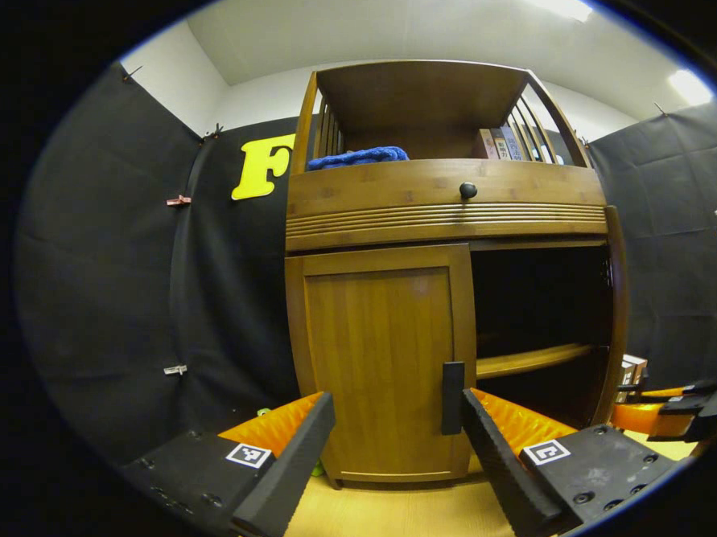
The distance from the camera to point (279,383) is 0.84 m.
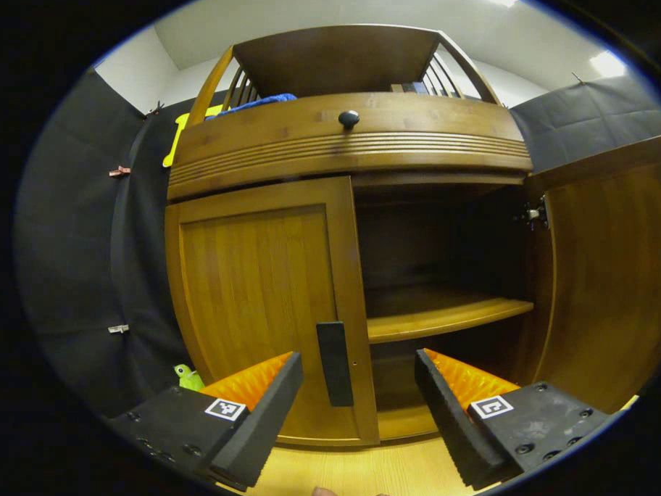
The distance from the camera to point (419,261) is 0.60 m.
